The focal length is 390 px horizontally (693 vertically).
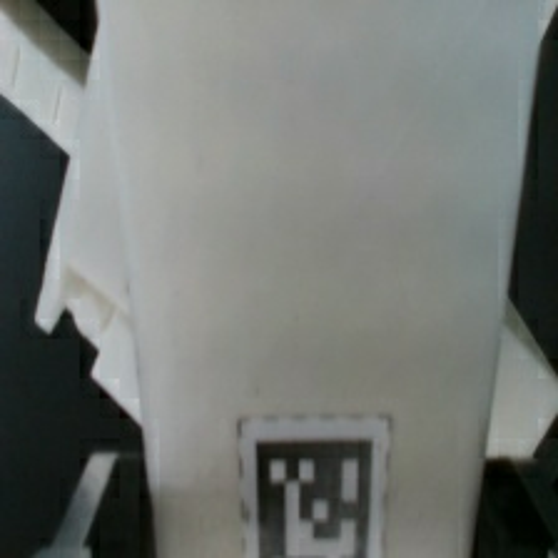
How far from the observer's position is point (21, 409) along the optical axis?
0.843ft

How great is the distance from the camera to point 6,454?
264 mm

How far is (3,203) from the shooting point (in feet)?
0.739

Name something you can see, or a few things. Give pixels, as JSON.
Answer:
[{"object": "slab", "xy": [300, 250]}]

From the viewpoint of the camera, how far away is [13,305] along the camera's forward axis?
241 mm

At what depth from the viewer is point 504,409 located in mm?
101

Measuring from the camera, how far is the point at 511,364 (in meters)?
0.099

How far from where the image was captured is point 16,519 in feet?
0.907

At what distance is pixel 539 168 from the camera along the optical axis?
226mm
